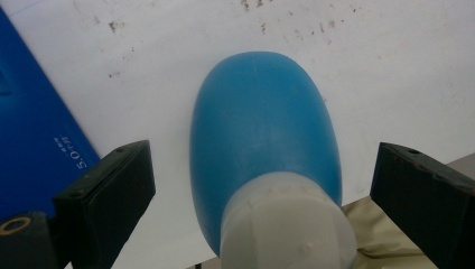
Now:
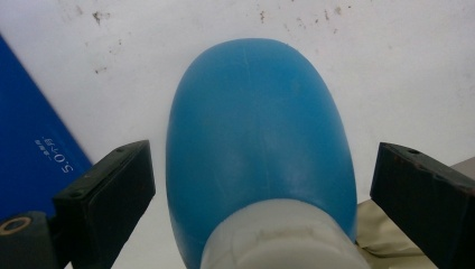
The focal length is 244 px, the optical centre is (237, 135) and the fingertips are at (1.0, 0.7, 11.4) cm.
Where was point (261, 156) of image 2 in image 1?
[267, 142]
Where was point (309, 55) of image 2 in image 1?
[306, 63]
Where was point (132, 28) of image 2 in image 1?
[144, 37]
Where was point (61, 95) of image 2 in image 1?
[77, 97]
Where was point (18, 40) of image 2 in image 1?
[39, 47]
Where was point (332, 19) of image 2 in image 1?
[326, 31]
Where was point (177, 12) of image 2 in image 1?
[186, 23]
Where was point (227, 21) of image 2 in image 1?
[232, 32]
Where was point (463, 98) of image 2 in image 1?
[446, 104]
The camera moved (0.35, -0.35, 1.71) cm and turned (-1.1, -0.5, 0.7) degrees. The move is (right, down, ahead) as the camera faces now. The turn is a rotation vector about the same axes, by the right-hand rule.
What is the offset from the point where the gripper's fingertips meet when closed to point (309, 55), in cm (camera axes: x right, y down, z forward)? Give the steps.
Same point in image 1: (306, 63)
Lens distortion: small
With the camera's turn undone = (306, 63) rotated by (1.1, 0.5, -0.7) degrees = (308, 57)
Disparity in y = 57 − 55 = 2 px, too small to triangulate
Estimated depth ≈ 20.7 cm
Right of the camera = (x − centre x) × depth ÷ focal length = (309 − 237) × 20.7 ÷ 244 = 6.1 cm
Down from the camera = (y − centre y) × depth ÷ focal length = (55 − 135) × 20.7 ÷ 244 = -6.8 cm
From the fingertips = (right, down, depth) − fingertips = (6.1, -6.8, 20.7) − (1.0, 0.7, 11.4) = (5.1, -7.5, 9.3) cm
Between the fingers? no
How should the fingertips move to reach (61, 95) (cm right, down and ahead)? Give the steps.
Same point in image 1: (77, 97)
Lens distortion: small
With the camera's turn undone = (77, 97) rotated by (1.1, 0.5, -0.7) degrees = (79, 94)
Disparity in x = 79 − 61 = 18 px
Pixels from centre = 79 − 237 = -158 px
Depth = (focal length × move right − pixels from centre × move ahead) ÷ disparity = (244 × 0.35 − (-158) × 1.71) ÷ 18 = (85.4 − (-270.18)) ÷ 18 = 355.58 ÷ 18 = 19.8 cm
Right of the camera ≈ -14.5 cm
Down from the camera ≈ -3.2 cm
From the fingertips = (right, down, depth) − fingertips = (-14.5, -3.2, 19.8) − (1.0, 0.7, 11.4) = (-15.5, -3.9, 8.4) cm
Between the fingers? no
